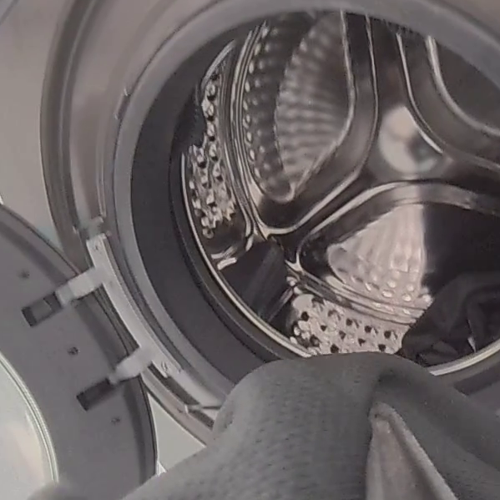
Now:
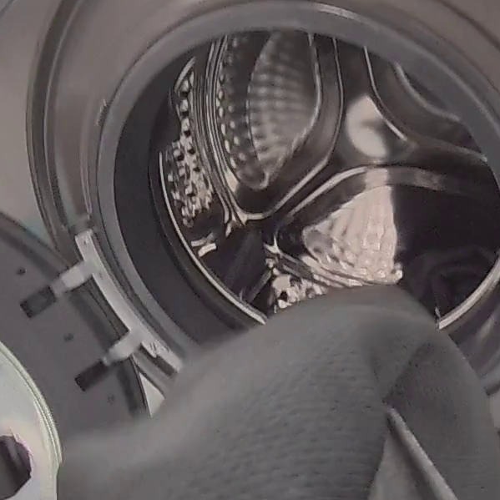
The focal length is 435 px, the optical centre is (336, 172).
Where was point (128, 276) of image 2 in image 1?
[142, 287]
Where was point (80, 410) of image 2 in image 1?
[81, 431]
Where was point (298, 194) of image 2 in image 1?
[324, 210]
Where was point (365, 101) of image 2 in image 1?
[399, 113]
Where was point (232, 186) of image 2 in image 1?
[255, 198]
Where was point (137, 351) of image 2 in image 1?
[146, 370]
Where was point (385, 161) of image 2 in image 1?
[417, 177]
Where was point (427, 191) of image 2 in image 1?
[461, 211]
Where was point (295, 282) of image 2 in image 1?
[317, 303]
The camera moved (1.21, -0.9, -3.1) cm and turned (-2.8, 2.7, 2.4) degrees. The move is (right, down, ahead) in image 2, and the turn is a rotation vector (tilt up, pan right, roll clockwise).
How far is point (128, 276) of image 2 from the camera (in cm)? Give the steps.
In image 1: (142, 287)
Lens distortion: too large to triangulate
Estimated depth ≈ 33.3 cm
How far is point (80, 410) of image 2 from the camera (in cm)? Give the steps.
In image 1: (81, 431)
Lens distortion: too large to triangulate
Estimated depth ≈ 30.6 cm
